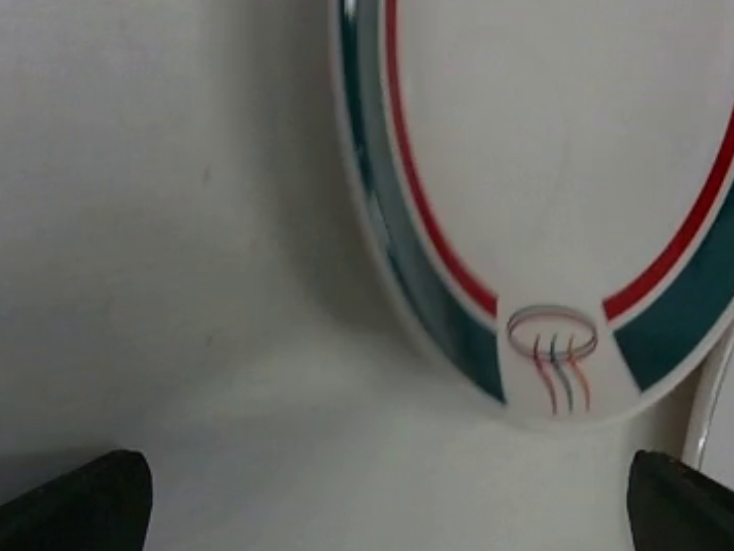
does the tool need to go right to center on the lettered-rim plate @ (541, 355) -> Yes.
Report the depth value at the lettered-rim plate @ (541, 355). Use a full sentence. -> Measured from the camera, the lettered-rim plate @ (541, 355) is 0.200m away.
